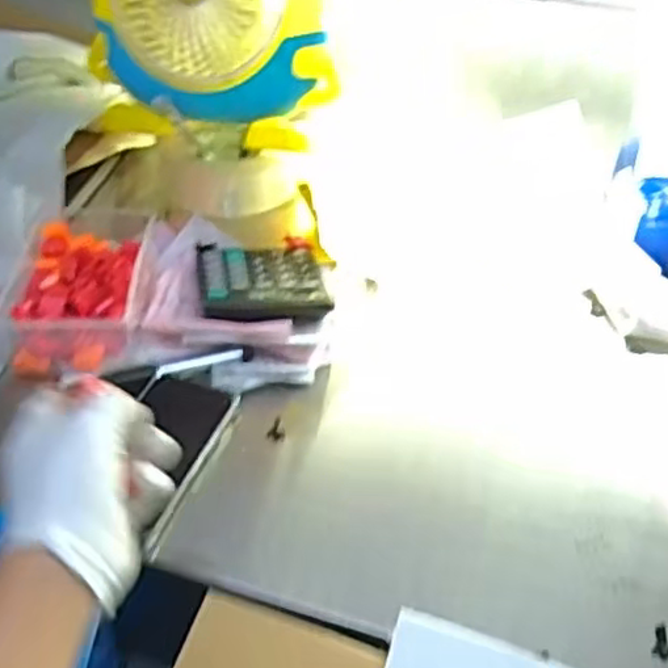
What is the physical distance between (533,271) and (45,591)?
634 millimetres

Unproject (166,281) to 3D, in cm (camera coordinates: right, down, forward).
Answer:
(-16.1, -5.0, 79.3)

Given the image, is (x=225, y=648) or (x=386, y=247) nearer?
(x=225, y=648)

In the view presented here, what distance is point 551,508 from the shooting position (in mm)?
616

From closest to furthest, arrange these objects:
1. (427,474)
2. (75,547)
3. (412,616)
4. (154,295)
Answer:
(75,547), (412,616), (427,474), (154,295)

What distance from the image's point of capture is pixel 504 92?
0.860 meters

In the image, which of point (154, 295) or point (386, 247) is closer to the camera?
point (154, 295)

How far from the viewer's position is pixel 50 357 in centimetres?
68.8

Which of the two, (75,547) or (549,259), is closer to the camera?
(75,547)

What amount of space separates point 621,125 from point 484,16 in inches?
6.92

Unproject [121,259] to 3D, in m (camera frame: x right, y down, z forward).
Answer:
(-0.197, -0.069, 0.764)

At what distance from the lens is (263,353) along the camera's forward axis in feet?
2.382

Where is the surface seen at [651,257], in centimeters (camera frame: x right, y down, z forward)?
(31.6, -7.6, 84.6)

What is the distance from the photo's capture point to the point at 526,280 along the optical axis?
0.867 metres

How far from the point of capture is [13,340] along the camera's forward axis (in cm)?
68.9

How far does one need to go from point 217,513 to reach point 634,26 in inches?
23.94

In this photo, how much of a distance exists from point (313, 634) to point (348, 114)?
1.774ft

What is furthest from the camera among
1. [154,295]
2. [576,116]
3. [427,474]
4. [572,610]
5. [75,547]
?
[576,116]

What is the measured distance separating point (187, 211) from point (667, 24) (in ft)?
1.635

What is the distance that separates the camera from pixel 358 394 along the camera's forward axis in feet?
2.824

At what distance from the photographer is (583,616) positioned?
1.827 ft

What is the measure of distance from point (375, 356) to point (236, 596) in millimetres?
384

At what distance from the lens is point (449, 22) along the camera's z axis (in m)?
0.865
